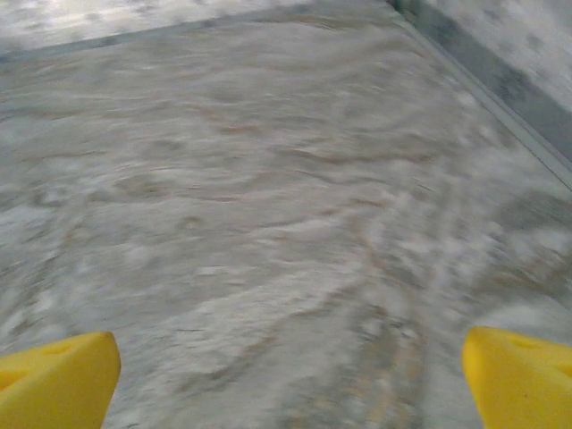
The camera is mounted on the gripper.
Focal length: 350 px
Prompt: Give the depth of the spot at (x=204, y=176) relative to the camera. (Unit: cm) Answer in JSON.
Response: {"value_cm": 24.0}

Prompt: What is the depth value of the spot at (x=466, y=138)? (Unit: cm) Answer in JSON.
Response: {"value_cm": 25.0}

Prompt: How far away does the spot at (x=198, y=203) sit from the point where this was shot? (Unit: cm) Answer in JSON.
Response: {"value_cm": 22.5}

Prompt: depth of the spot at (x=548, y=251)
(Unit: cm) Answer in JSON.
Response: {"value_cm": 19.0}

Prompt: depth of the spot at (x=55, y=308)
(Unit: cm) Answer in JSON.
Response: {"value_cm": 18.5}

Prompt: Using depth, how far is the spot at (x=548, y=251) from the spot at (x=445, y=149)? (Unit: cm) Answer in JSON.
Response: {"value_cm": 9.1}

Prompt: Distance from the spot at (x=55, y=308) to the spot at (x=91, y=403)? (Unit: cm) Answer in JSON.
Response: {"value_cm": 12.8}

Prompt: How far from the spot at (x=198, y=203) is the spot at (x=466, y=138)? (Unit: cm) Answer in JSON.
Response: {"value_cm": 19.4}

